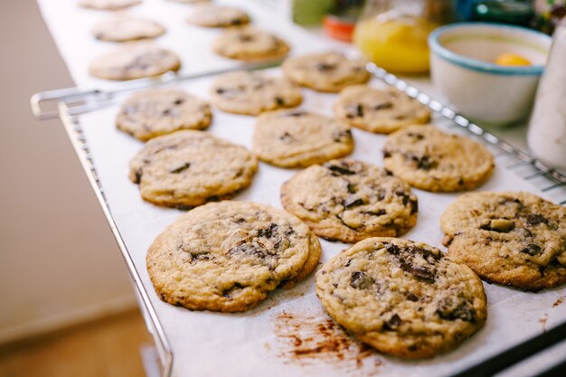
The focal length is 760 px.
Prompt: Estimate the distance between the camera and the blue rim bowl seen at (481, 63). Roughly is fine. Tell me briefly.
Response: Somewhere near 82 cm.

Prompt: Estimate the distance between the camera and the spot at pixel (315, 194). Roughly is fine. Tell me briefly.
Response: Somewhere near 74 cm.

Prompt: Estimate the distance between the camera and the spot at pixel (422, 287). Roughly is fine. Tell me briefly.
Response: Somewhere near 63 cm.

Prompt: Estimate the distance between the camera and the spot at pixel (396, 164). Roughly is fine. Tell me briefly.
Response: Somewhere near 79 cm.

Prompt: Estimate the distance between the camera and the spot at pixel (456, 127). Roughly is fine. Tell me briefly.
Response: Somewhere near 87 cm.

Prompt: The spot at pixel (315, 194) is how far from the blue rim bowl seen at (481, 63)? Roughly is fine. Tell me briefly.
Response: Straight line: 25 cm.

